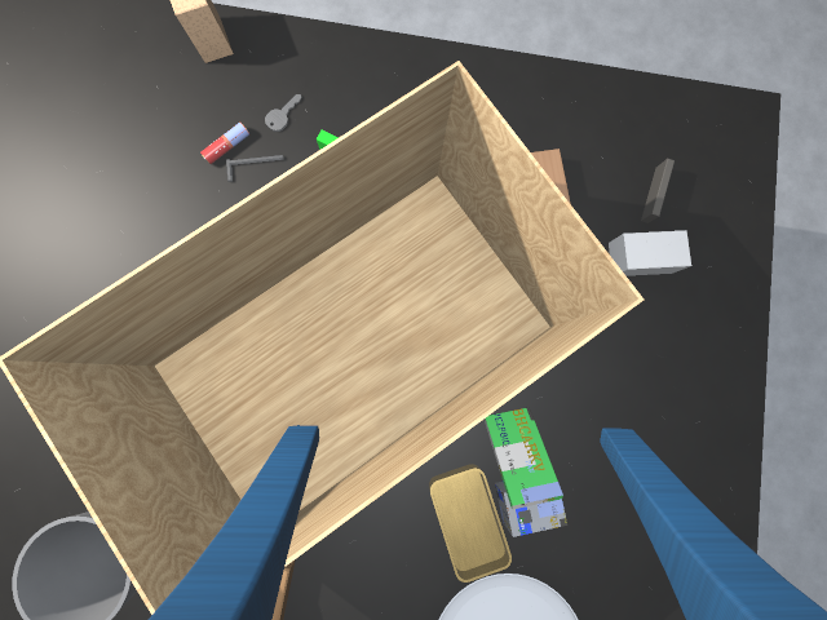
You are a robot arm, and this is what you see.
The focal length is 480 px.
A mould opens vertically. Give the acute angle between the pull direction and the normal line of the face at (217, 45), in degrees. 90
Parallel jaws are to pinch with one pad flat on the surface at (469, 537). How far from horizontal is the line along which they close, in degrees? 90
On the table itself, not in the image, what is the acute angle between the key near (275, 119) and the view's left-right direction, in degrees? 50
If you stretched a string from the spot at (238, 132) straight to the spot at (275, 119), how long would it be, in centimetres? 4
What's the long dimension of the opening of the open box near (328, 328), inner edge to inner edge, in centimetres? 33
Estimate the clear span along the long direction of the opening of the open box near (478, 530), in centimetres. 9
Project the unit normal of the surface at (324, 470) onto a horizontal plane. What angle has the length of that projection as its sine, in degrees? 0
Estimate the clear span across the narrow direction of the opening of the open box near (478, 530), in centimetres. 5
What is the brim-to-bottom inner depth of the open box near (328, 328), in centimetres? 18
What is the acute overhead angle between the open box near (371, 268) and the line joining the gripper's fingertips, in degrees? 36
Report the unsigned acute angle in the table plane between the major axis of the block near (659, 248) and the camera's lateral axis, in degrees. 3
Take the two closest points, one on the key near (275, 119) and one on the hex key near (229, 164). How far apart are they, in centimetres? 3
